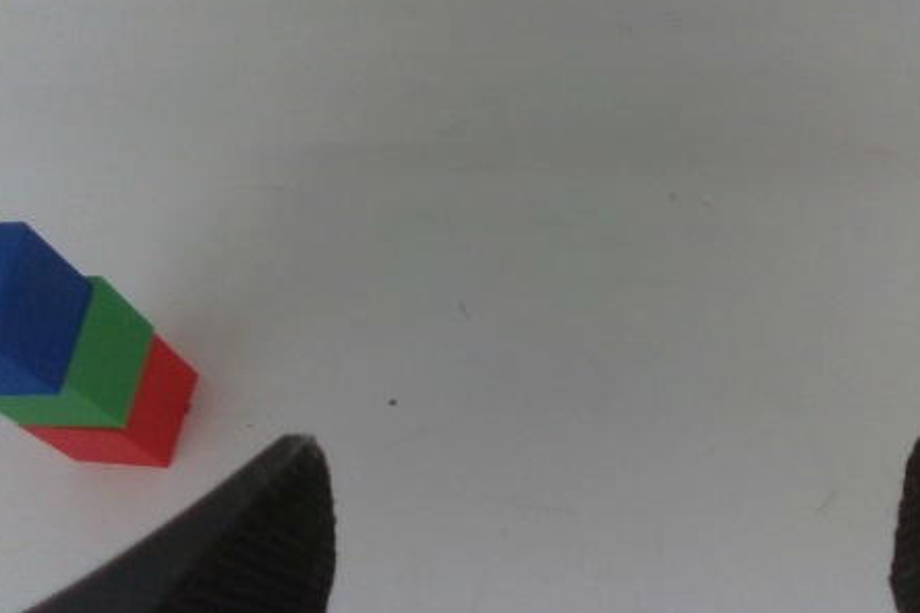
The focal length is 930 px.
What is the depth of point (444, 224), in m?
0.523
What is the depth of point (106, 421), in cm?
41.7
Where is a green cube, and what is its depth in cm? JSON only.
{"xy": [94, 402], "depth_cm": 40.2}
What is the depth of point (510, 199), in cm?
52.8
